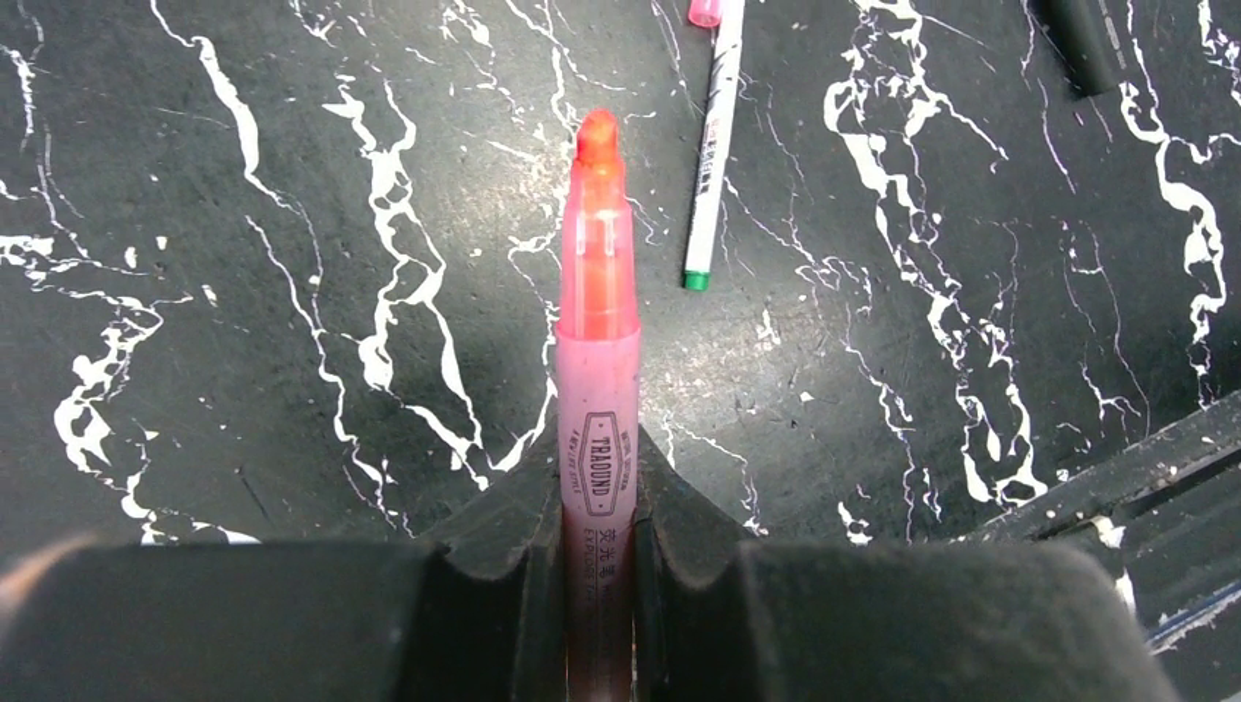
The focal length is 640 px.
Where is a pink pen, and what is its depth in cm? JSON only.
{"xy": [596, 328], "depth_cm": 7.9}
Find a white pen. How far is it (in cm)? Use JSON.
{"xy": [726, 66], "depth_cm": 25.0}
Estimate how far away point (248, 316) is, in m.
0.234
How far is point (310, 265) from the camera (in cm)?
23.6
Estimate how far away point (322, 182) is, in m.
0.233
